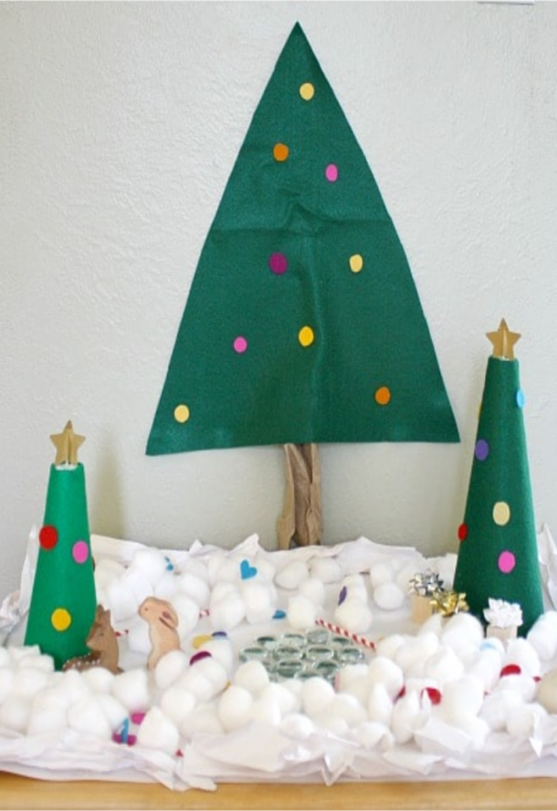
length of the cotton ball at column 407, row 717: 0.04 meters
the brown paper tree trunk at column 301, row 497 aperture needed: 0.04 meters
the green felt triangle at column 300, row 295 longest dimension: 0.42 meters
